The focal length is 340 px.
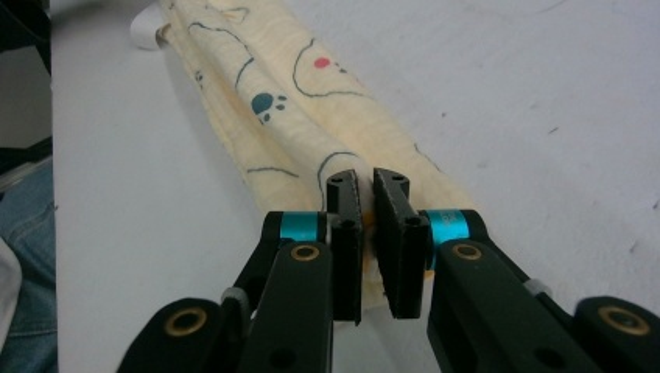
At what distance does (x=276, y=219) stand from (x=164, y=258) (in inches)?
3.69

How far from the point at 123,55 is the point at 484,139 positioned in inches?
10.69

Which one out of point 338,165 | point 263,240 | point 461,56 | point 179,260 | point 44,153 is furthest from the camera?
point 44,153

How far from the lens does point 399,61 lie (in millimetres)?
181

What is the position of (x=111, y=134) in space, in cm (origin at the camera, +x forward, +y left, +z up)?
(21.3, 13.8, 3.4)

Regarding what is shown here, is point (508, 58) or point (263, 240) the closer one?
point (263, 240)

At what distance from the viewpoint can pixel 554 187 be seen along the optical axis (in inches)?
4.96

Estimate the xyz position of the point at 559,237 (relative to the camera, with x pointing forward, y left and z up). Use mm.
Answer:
(117, -80, -17)

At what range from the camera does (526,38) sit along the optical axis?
168mm

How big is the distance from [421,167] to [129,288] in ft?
0.45

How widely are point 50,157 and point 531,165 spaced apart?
5.350 feet

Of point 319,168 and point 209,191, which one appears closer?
point 319,168

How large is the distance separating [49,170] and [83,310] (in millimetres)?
257

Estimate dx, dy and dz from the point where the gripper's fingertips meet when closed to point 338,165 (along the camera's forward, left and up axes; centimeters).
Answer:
(0.9, 0.6, 1.6)

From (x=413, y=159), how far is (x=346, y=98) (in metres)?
0.05

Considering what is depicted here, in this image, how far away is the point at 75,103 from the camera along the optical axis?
0.808 ft

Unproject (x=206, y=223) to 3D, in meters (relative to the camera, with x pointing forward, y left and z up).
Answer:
(0.156, 0.057, -0.017)

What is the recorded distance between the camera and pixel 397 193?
8.9 centimetres

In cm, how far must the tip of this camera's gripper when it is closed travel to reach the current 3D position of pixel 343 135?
5.1

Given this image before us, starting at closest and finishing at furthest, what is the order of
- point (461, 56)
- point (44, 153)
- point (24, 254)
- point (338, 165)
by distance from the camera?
1. point (338, 165)
2. point (461, 56)
3. point (24, 254)
4. point (44, 153)

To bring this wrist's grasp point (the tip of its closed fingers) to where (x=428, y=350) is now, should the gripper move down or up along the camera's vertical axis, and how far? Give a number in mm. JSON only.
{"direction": "down", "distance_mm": 44}

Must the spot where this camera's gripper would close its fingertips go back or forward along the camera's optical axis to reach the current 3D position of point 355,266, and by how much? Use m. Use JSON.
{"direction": "back", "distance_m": 0.036}

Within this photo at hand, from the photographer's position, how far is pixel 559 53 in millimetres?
158

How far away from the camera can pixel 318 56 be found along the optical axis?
7.33 inches

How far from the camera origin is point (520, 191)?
0.13 m

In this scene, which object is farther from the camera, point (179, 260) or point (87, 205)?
point (87, 205)

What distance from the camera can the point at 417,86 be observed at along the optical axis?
0.17 metres
